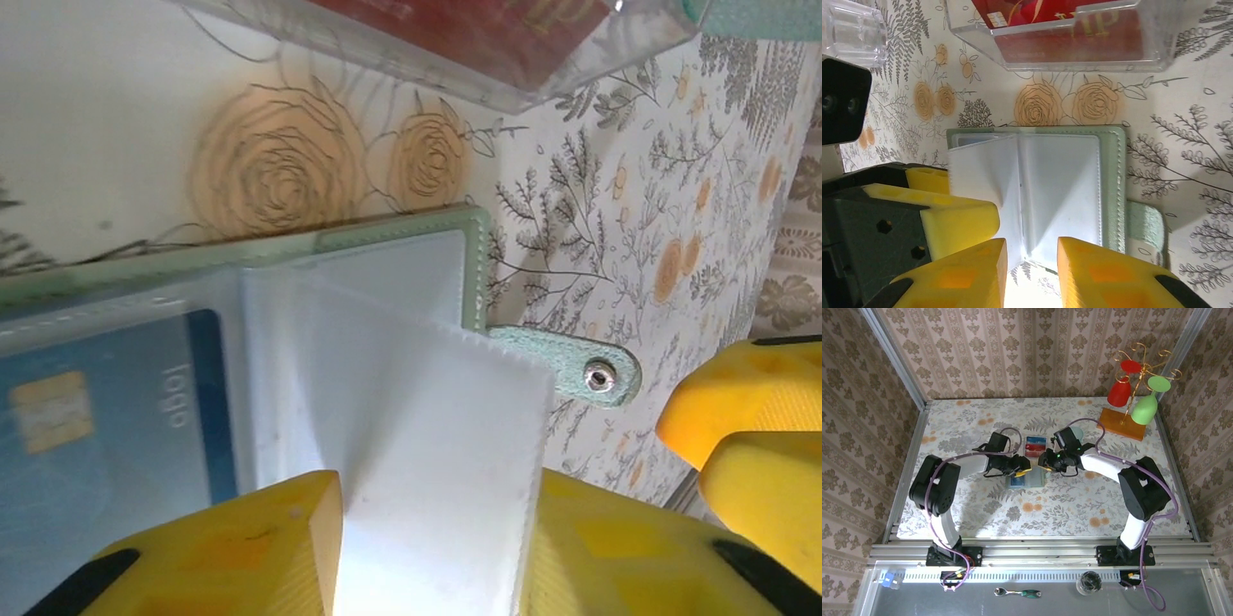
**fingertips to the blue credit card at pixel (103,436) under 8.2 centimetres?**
yes

